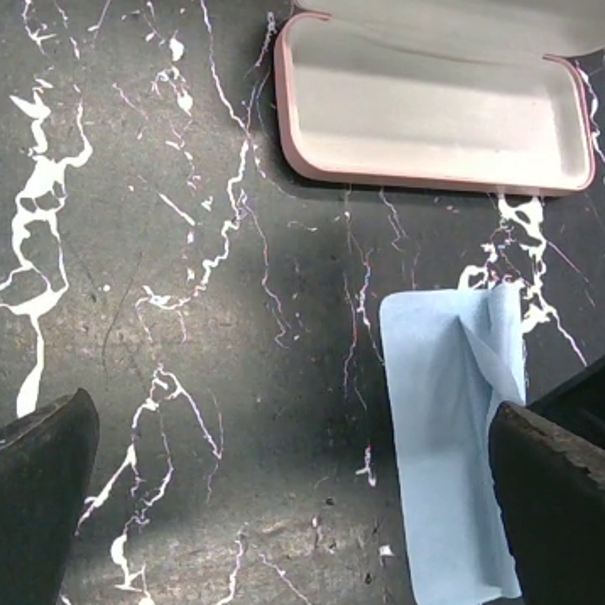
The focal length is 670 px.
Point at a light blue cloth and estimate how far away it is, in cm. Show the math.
Pixel: (453, 342)
Edges: (448, 292), (473, 603)
Span in pixels = sqrt((473 - 448)**2 + (603 - 292)**2) = 312 px
Real span ~ 13.5 cm
Depth = focal length * real span / span in pixels = 670 * 13.5 / 312 = 29.0 cm
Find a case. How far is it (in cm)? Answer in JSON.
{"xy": [423, 73], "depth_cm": 30.5}
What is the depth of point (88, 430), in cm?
14.6
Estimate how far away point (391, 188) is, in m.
0.29
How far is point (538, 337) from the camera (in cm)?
31.5
